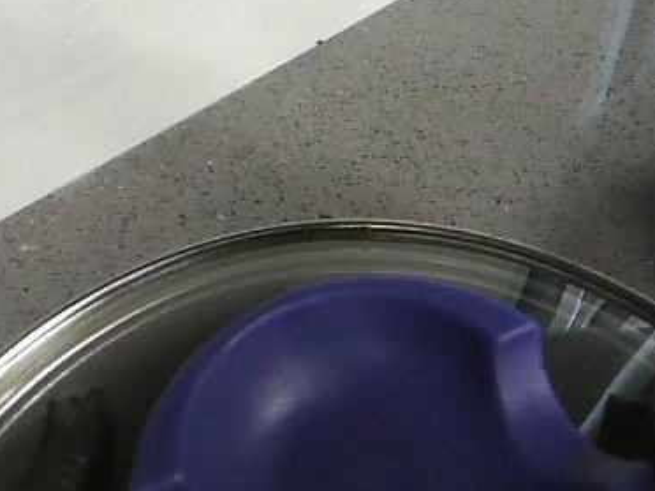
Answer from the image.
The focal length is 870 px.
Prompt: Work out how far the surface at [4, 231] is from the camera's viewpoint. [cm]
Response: 38.9

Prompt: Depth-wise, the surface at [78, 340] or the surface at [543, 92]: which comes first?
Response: surface at [78, 340]

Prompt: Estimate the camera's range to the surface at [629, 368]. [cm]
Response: 17.2

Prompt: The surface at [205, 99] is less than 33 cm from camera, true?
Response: nope

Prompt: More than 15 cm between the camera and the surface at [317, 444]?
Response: nope

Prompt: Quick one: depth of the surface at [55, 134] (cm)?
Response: 38.7

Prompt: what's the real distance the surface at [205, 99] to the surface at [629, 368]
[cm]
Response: 31.3

